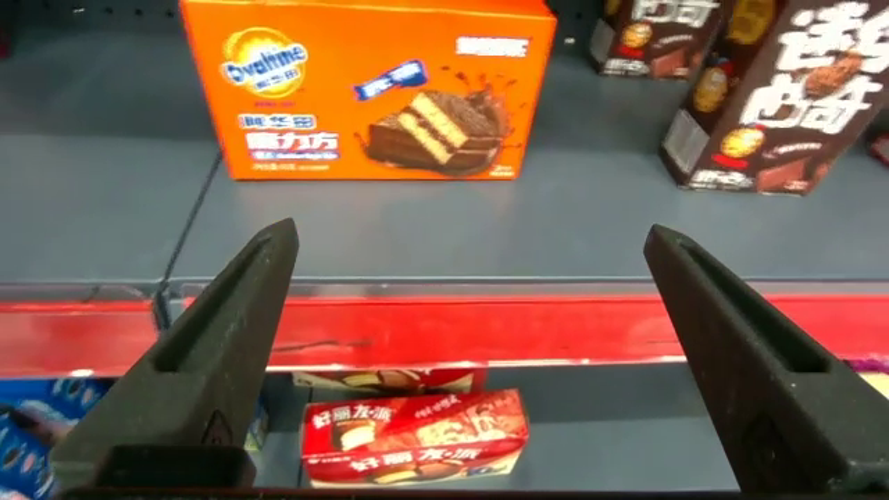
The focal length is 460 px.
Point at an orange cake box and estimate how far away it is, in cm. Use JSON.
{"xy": [370, 84], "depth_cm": 23.6}
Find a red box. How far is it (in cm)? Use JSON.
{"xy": [416, 431], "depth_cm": 50.7}
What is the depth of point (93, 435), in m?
0.06
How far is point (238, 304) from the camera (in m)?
0.09
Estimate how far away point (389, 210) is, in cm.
26.3
